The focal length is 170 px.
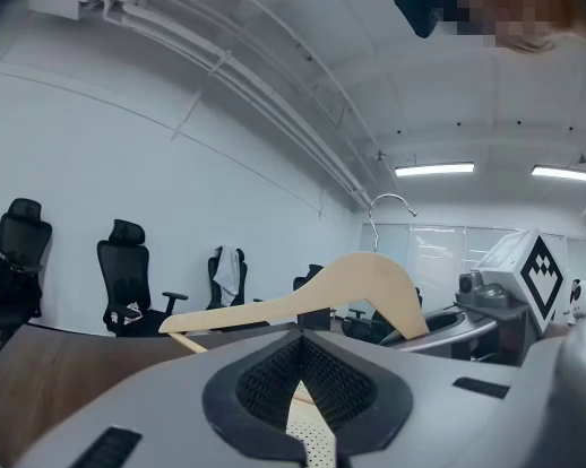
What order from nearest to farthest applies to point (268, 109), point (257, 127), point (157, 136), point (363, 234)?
point (157, 136)
point (268, 109)
point (257, 127)
point (363, 234)

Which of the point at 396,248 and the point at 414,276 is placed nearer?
the point at 414,276

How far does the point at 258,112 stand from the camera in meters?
2.157

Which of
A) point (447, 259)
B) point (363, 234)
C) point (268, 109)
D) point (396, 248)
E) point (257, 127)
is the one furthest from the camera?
point (363, 234)

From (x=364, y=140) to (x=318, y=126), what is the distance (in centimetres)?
105.0

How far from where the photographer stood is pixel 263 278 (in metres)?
2.196

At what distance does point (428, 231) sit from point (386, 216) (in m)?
0.960

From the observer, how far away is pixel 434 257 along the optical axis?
2.691 m

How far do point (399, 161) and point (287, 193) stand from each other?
259.1 cm

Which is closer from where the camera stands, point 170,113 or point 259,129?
point 170,113

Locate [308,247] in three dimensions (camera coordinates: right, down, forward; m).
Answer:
(0.255, 0.218, 2.840)

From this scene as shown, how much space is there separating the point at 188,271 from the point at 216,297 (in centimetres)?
39.7

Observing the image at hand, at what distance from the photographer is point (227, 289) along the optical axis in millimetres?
1675

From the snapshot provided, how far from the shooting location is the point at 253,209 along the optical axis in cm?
213.0

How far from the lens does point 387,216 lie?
3.541 m

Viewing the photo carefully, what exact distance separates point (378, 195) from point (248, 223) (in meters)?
3.229

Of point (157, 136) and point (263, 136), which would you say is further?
point (263, 136)

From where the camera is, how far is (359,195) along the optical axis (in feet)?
10.920

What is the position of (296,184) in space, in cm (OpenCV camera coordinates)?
(6.1, -78.9, 269.0)

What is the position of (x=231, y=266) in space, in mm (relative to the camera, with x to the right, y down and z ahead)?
(-664, 341, 1760)

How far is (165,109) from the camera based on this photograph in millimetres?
1330

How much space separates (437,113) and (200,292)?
4187mm

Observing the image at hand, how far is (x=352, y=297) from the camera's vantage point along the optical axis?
14.1cm
